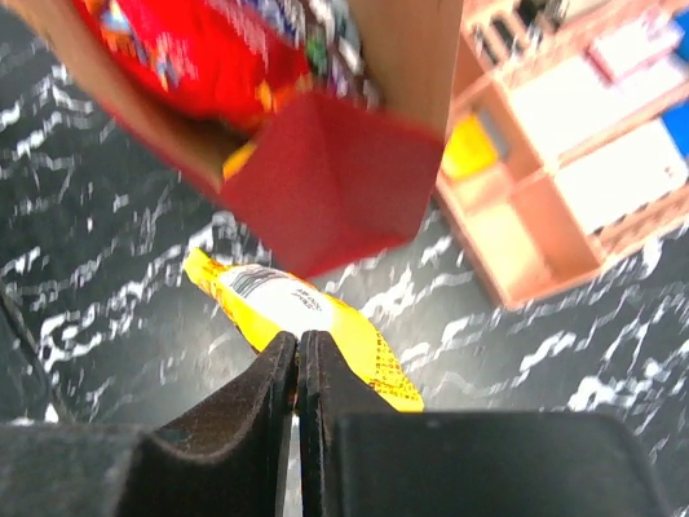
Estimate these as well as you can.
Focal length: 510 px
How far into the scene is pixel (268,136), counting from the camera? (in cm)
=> Around 19.0 cm.
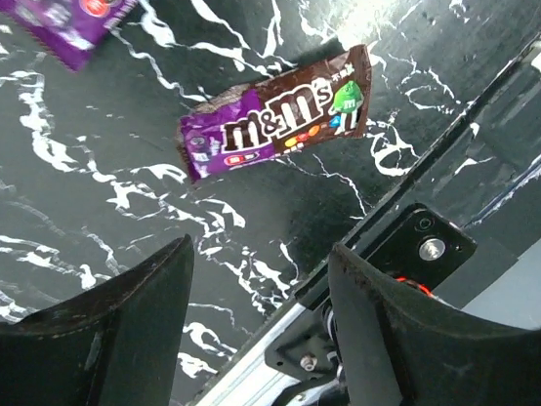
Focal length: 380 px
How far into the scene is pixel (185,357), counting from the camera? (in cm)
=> Around 34.5 cm.
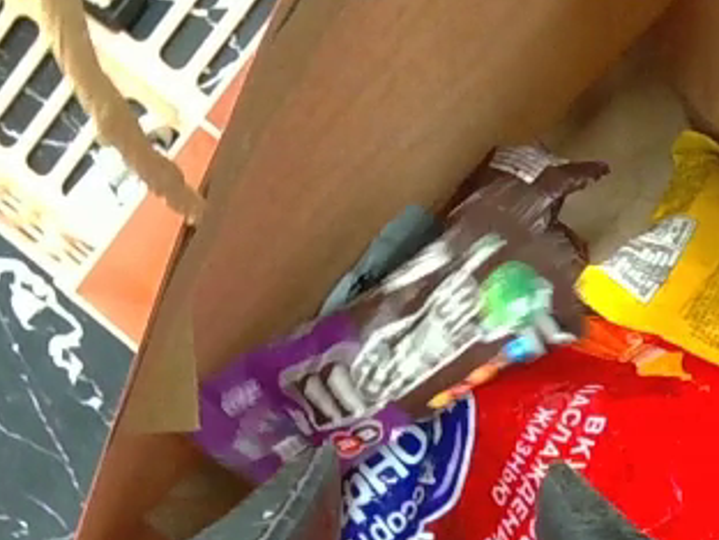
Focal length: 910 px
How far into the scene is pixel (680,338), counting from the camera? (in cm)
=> Around 31.0 cm.
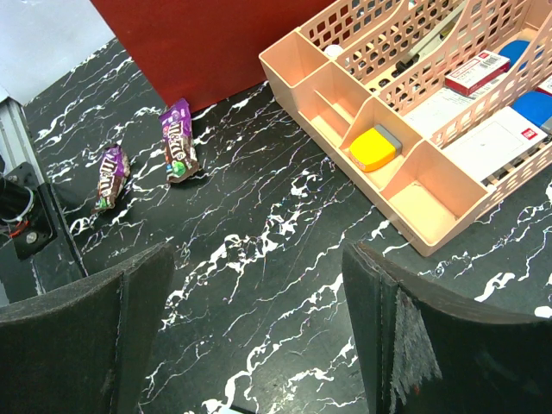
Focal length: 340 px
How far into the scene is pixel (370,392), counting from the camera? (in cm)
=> Around 11.4 cm.
